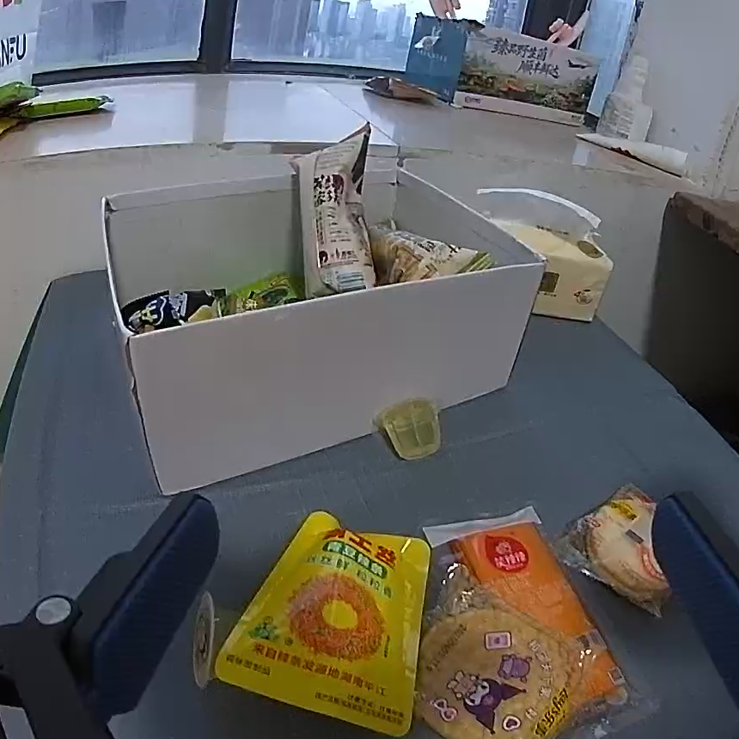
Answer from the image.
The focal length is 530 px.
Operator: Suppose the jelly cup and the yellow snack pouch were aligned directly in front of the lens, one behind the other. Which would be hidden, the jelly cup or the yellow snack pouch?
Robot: The jelly cup
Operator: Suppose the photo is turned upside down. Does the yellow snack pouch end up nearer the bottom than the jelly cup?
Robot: No
